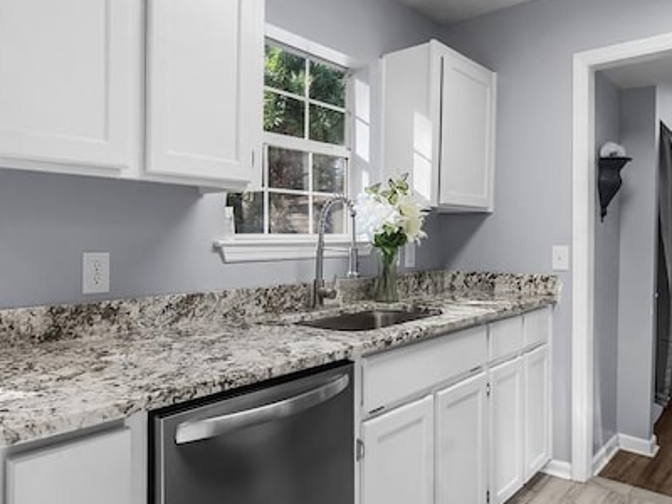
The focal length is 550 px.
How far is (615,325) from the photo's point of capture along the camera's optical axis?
135 inches

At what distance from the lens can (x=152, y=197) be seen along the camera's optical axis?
1.78 m

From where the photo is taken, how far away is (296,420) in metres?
1.34

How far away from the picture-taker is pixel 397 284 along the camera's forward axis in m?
2.78

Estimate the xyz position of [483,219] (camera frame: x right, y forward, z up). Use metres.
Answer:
(0.83, 3.16, 0.19)

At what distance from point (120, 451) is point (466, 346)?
143 cm

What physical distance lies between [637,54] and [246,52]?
2008 millimetres

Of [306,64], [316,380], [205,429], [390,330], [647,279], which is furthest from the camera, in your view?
[647,279]

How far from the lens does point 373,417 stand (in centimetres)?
166

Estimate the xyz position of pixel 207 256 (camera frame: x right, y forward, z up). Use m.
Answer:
(-0.46, 1.95, -0.01)

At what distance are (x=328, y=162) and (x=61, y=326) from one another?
1497 millimetres

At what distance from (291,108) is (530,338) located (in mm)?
1557

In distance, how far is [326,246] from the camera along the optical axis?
2477 millimetres

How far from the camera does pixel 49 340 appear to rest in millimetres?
1499

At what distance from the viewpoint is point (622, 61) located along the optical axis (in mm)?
2740

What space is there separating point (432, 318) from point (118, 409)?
134 centimetres

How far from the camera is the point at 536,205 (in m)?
2.98

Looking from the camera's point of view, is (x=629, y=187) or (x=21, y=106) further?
(x=629, y=187)

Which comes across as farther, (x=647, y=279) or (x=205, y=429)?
(x=647, y=279)

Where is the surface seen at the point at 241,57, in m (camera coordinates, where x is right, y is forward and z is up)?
(-0.29, 1.64, 0.59)

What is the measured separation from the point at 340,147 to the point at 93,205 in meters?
1.36

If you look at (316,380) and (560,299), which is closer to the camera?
(316,380)

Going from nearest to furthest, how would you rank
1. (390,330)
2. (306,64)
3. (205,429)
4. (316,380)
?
(205,429) < (316,380) < (390,330) < (306,64)
